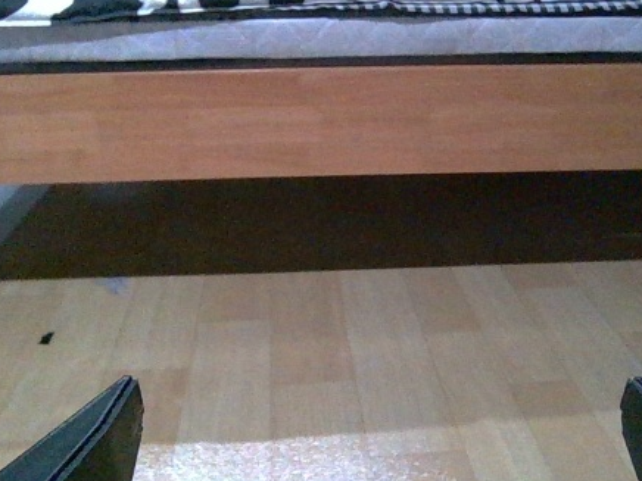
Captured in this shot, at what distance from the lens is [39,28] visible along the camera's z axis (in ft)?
2.692

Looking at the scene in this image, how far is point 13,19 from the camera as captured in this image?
805 mm

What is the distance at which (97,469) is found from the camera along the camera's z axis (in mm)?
83

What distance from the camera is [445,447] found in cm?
77.5

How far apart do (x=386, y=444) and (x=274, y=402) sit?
0.586ft

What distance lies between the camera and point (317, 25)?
32.86 inches

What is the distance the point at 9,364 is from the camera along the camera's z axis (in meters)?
0.910

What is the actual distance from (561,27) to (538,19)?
0.120 ft

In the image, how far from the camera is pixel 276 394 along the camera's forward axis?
0.873 metres

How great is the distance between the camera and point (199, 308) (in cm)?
104.2

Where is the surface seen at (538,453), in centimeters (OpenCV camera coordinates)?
(28.9, 28.4, 76.0)

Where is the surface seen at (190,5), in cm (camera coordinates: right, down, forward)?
(-17.8, -32.3, 81.9)

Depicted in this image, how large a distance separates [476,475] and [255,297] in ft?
1.651

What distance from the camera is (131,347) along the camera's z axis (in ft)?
3.109

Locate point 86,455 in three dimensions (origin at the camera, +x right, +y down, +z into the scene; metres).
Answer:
(-0.032, 0.030, 0.080)
